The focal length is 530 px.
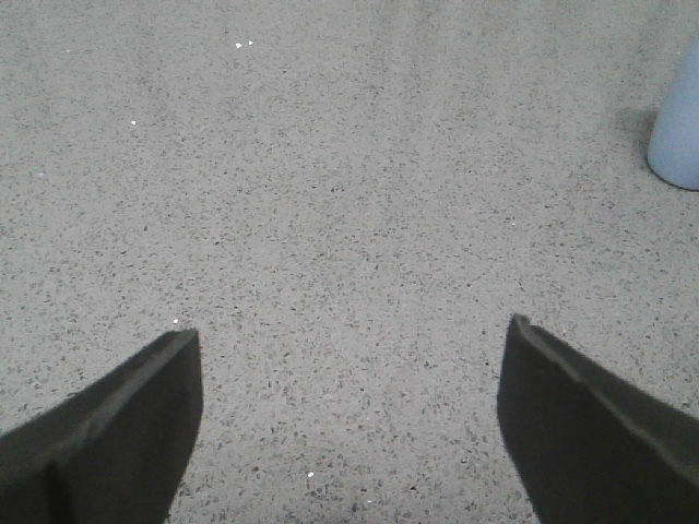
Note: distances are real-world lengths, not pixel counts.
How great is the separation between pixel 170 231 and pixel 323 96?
7.03 inches

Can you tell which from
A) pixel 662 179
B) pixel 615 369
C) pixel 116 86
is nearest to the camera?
pixel 615 369

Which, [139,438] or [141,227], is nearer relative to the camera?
[139,438]

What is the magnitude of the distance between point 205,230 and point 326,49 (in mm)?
233

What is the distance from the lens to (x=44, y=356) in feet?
0.956

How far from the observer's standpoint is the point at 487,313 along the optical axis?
0.318 meters

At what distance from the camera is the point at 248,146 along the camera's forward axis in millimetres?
406

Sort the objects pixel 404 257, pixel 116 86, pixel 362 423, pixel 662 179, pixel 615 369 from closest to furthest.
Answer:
pixel 362 423
pixel 615 369
pixel 404 257
pixel 662 179
pixel 116 86

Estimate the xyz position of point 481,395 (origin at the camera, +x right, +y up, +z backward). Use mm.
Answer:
(69, -84, -286)

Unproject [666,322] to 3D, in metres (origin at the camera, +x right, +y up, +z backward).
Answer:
(0.187, -0.050, -0.319)

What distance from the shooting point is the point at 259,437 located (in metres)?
0.267

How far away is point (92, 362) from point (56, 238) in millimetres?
98

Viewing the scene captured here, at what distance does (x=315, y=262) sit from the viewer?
1.107 feet

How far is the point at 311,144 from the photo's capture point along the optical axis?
41.0 centimetres

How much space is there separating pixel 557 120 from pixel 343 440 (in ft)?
1.029

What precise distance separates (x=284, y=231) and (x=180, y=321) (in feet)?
0.286

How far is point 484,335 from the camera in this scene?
0.309 metres

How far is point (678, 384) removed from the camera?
29.4 cm

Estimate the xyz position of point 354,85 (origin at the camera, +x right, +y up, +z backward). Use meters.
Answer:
(0.003, 0.131, -0.461)

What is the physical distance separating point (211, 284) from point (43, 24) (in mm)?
353

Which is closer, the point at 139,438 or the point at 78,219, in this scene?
the point at 139,438

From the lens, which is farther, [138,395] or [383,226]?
[383,226]

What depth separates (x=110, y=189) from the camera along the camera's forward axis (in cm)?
37.2
